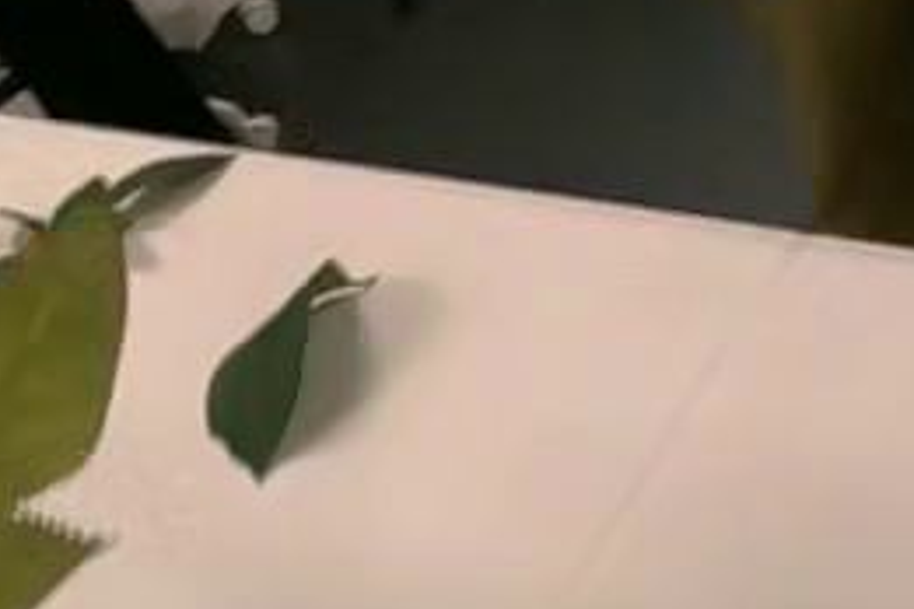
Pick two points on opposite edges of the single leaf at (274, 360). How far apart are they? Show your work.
Real span ≈ 9.0 cm
Opposite edges: (229, 449), (325, 262)
Span in the image = √((325 - 229)² + (449 - 262)²) = 210 px
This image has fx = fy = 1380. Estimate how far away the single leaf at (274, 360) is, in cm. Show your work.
Distance = focal length · real span / span in the image = 1380 · 9.0 / 210 = 59.1 cm
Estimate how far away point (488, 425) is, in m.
0.542
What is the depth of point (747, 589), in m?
0.449
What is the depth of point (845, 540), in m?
0.447
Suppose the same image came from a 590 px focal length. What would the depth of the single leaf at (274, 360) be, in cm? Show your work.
Distance = focal length · real span / span in the image = 590 · 9.0 / 210 = 25.3 cm
